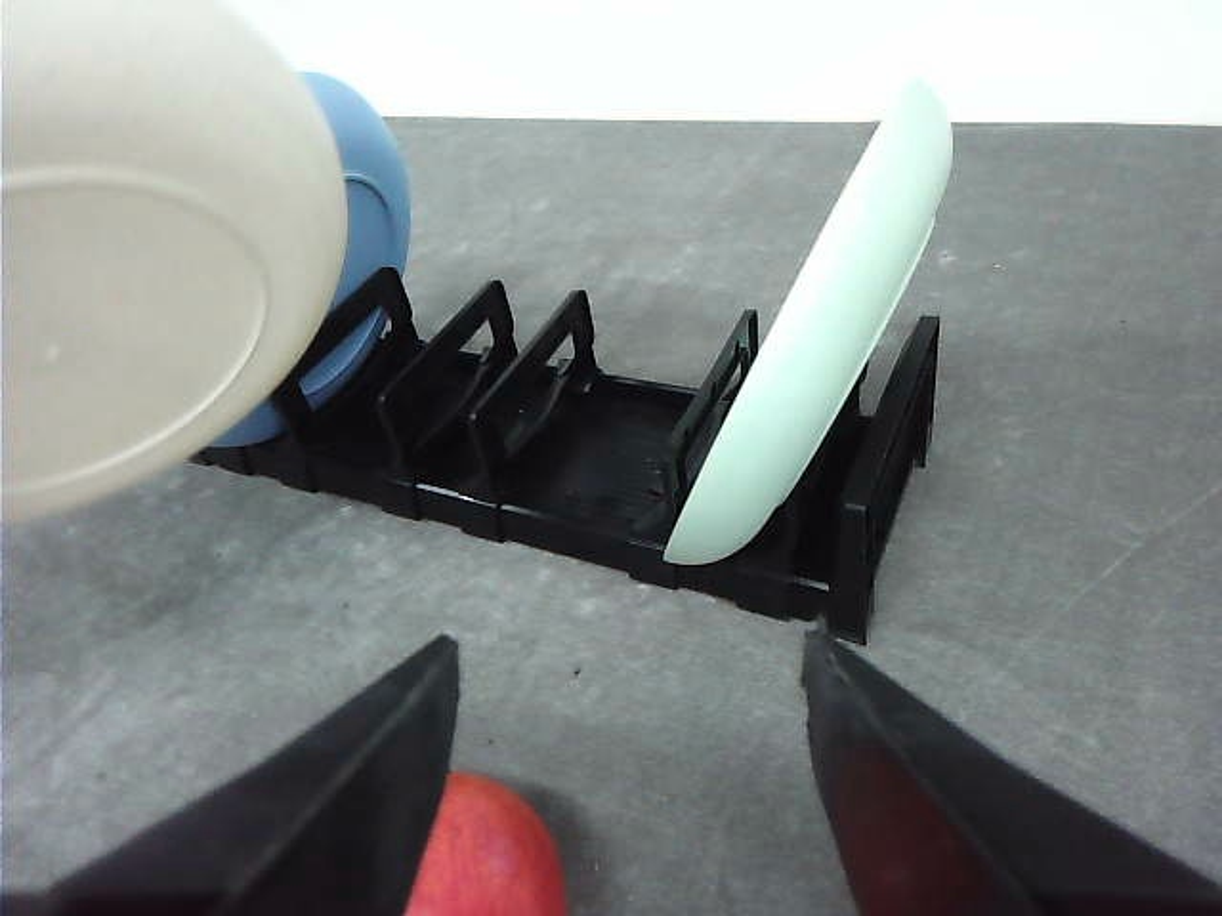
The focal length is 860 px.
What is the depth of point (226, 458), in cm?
49.9
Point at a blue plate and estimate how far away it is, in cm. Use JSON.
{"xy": [375, 176], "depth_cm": 45.3}
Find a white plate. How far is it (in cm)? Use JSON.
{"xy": [867, 249], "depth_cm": 24.4}
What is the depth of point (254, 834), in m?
0.07
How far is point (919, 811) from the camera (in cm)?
8.6
